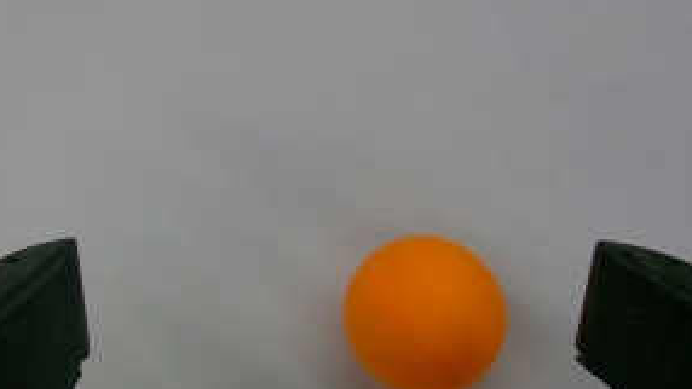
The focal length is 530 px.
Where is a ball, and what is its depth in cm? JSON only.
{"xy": [427, 315], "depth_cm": 12.5}
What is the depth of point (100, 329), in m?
0.153
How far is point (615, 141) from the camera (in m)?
0.188
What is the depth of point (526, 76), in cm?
20.1
